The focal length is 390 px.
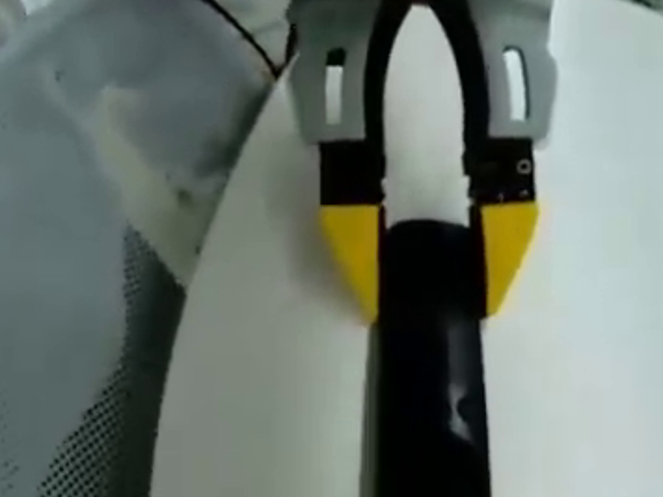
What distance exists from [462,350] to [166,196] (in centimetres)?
119.6

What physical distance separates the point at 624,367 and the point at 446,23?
158 millimetres

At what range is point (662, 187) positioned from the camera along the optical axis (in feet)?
0.587

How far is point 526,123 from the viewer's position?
121mm

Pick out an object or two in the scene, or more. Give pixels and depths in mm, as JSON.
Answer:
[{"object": "remote control", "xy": [429, 406], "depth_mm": 115}]

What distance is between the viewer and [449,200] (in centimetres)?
18.8

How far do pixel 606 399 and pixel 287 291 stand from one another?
0.460 feet

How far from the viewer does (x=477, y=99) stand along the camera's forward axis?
5.01 inches

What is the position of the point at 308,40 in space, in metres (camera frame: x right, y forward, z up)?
(-0.013, 0.129, 0.076)

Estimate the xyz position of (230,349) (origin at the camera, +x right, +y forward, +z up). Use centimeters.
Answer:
(-4.3, 15.7, -4.0)

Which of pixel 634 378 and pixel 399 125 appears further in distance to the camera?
pixel 399 125

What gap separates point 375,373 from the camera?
0.139 m

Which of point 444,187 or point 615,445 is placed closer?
point 615,445

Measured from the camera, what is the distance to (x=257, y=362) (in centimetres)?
15.1

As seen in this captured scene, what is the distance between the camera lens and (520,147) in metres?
0.123

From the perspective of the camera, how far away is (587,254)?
0.518 ft

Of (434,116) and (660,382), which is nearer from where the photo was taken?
(660,382)

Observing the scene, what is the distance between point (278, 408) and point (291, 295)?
4.9 centimetres
